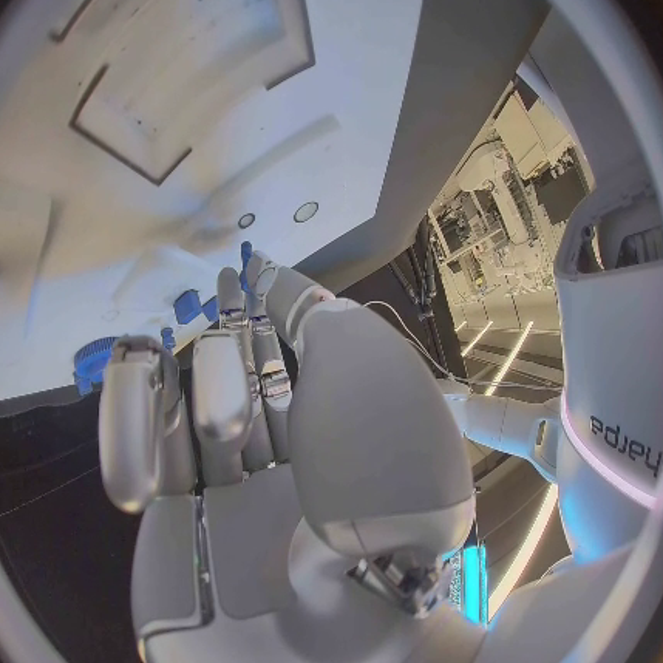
Please tell me the depth of point (280,132) as seen from the camera.
(A) 5.4 centimeters
(B) 8.2 centimeters
(C) 2.3 centimeters
(D) 3.6 centimeters
-> (B) 8.2 centimeters
Point (294,241) — depth?
(A) 19.5 centimeters
(B) 11.2 centimeters
-> (A) 19.5 centimeters
Depth reading at point (419,161)?
(A) 17.7 centimeters
(B) 8.7 centimeters
(C) 4.3 centimeters
(D) 36.0 centimeters
-> (A) 17.7 centimeters
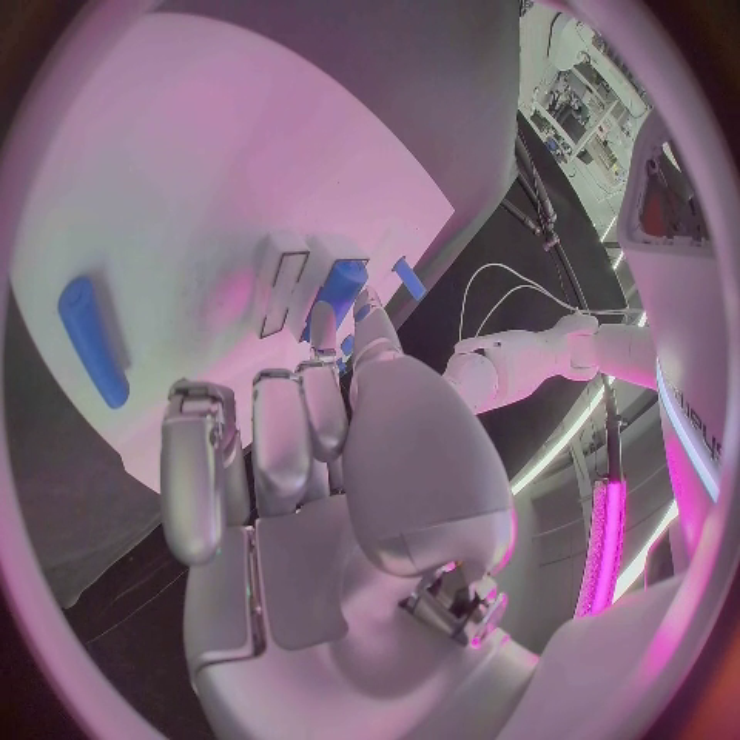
Please tell me the depth of point (517,321) as seen from the camera.
(A) 57.9 centimeters
(B) 36.0 centimeters
-> (A) 57.9 centimeters
Point (454,370) — depth?
(A) 66.7 centimeters
(B) 45.8 centimeters
(C) 31.4 centimeters
-> (C) 31.4 centimeters
Depth reading at point (430,306)?
(A) 72.5 centimeters
(B) 152.5 centimeters
-> (A) 72.5 centimeters
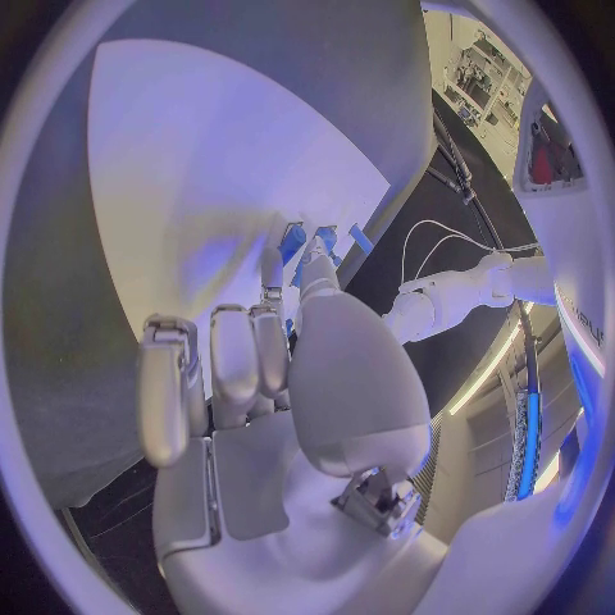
Please tell me the depth of point (164,283) as seen from the camera.
(A) 8.3 centimeters
(B) 15.3 centimeters
-> (A) 8.3 centimeters
Point (276,212) — depth?
(A) 11.9 centimeters
(B) 6.8 centimeters
-> (A) 11.9 centimeters
Depth reading at point (273,168)?
(A) 16.3 centimeters
(B) 52.8 centimeters
(C) 29.3 centimeters
(D) 9.1 centimeters
-> (D) 9.1 centimeters
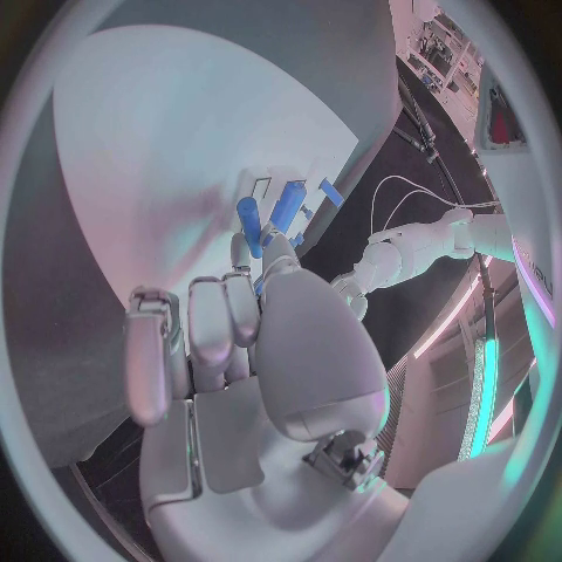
Please tell me the depth of point (395,145) as seen from the camera.
(A) 12.9 centimeters
(B) 19.3 centimeters
(C) 29.1 centimeters
(D) 43.9 centimeters
-> (D) 43.9 centimeters
Point (178,271) — depth?
(A) 7.8 centimeters
(B) 12.4 centimeters
-> (B) 12.4 centimeters
Depth reading at point (397,200)?
(A) 114.9 centimeters
(B) 251.8 centimeters
(C) 551.6 centimeters
(D) 52.5 centimeters
-> (D) 52.5 centimeters
